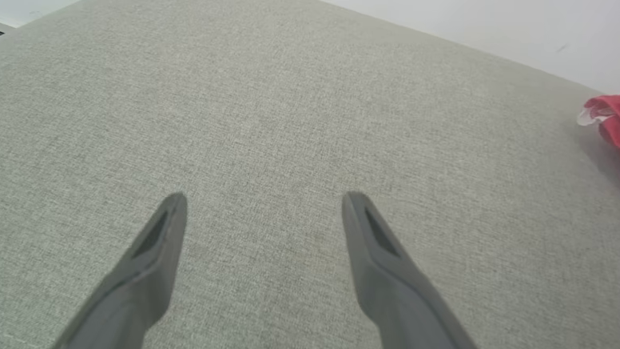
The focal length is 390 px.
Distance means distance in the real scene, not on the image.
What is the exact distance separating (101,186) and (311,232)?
119mm

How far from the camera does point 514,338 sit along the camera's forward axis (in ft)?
0.652

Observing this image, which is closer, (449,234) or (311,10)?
(449,234)

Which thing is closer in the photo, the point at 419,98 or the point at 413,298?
the point at 413,298

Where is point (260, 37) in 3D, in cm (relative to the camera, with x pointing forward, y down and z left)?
(35.1, -12.2, 4.4)

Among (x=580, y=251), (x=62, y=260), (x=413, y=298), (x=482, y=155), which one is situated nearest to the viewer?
(x=413, y=298)

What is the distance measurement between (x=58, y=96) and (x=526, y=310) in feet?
1.009

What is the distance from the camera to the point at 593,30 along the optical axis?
2.061 ft

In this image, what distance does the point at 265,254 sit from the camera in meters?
0.198

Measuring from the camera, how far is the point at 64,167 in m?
0.206

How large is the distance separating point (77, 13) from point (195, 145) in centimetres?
22.3

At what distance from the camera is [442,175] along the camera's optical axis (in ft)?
0.860

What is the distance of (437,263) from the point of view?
0.217 metres

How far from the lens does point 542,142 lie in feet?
1.035

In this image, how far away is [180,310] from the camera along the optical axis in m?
0.170

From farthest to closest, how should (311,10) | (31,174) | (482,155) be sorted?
(311,10) → (482,155) → (31,174)

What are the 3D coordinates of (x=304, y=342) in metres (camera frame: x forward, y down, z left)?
(0.176, 0.078, 0.002)

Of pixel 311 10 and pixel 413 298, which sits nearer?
pixel 413 298

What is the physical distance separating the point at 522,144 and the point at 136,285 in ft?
0.997

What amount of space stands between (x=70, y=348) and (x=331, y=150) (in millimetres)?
209

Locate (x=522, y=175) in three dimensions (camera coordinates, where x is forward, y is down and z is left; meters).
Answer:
(0.280, 0.001, -0.144)

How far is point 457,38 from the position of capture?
666 mm

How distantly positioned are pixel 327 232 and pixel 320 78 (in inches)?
5.79
